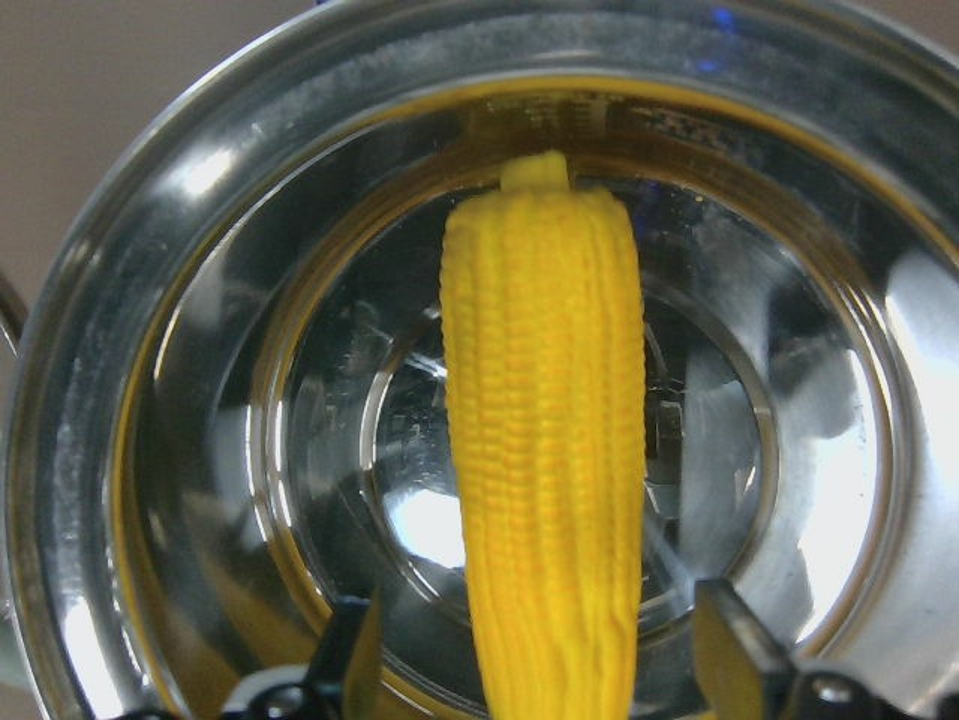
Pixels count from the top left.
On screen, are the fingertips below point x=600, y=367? yes
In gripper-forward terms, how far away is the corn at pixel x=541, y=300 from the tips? 0.012 m
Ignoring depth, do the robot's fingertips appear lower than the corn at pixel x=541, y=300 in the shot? yes
